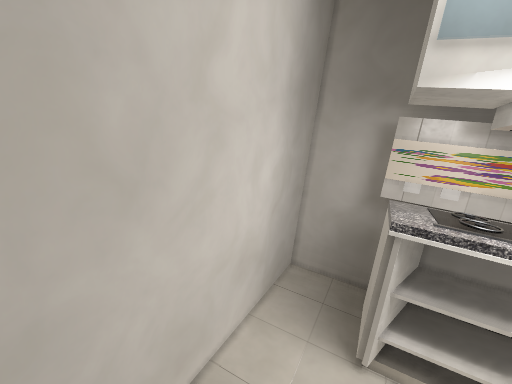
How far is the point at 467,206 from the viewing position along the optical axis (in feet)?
5.330

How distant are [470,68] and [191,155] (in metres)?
1.244

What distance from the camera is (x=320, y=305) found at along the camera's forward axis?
1.977 m

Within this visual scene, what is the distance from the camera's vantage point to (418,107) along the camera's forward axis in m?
1.911

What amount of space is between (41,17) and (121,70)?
169mm

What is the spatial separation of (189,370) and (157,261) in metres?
0.719

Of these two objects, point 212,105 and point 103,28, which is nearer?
point 103,28

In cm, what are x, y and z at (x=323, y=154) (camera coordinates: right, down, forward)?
(61.3, -34.1, 228.1)

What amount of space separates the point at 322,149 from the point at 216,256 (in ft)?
4.906

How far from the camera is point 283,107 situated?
5.171ft

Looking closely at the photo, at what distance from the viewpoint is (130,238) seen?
2.463 ft

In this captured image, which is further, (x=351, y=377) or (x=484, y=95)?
(x=351, y=377)

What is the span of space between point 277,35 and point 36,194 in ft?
4.167

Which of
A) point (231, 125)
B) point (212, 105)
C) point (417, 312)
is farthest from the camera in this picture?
point (417, 312)

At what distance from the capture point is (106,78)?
59.4 cm

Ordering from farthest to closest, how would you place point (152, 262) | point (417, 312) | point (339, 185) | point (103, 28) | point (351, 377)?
point (339, 185) → point (417, 312) → point (351, 377) → point (152, 262) → point (103, 28)

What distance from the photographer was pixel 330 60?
2.141 meters

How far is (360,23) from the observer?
2.003 m

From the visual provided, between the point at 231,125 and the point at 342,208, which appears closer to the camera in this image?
the point at 231,125

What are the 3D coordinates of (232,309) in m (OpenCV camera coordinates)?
(-0.143, 0.715, 1.528)

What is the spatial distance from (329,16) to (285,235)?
184.0cm

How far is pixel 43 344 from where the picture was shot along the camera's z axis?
0.593m

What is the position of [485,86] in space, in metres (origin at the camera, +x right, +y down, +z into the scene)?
(0.982, -0.452, 1.074)
